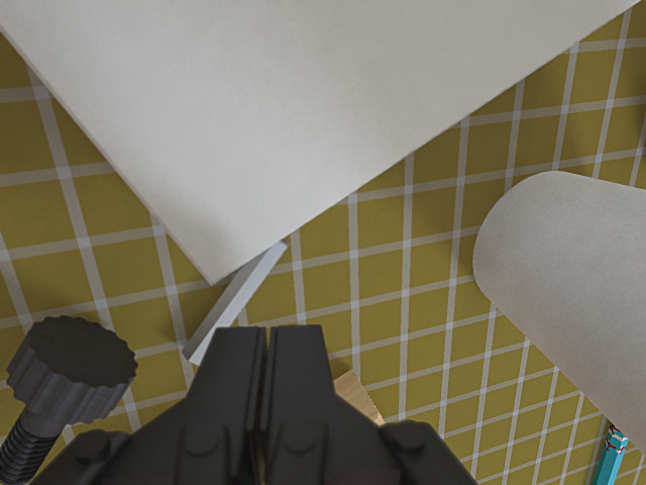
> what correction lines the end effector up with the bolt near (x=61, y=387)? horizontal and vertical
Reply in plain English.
Roughly 4 cm left and 1 cm down.
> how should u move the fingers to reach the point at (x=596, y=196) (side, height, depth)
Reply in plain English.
Roughly 8 cm right, 2 cm up and 4 cm forward.
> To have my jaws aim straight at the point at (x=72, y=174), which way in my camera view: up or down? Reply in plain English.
Go up.
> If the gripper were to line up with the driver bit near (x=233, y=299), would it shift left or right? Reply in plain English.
Pretty sure it's left.
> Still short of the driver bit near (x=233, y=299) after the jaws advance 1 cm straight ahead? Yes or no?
yes
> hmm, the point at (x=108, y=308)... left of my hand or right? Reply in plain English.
From what I can see, left.
